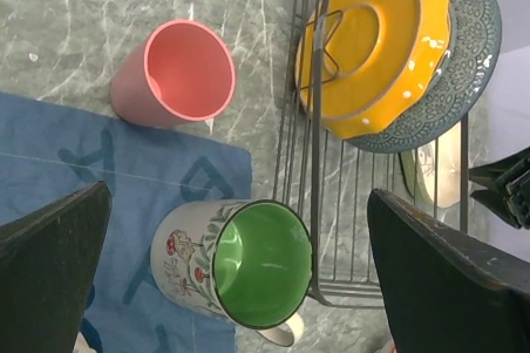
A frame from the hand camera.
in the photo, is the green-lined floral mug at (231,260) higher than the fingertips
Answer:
No.
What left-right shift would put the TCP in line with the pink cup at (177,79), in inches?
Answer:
Should be 2.7 inches to the left.
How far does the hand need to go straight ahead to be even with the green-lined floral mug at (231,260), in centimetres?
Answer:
11.6 centimetres forward.
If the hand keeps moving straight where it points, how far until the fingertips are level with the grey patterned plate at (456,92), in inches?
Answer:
It's 8.9 inches.
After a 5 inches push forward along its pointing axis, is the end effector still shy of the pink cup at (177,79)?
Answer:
yes
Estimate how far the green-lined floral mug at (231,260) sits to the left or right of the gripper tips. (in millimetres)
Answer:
19 millimetres to the left, roughly.
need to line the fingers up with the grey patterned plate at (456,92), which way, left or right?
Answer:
Right, I think.
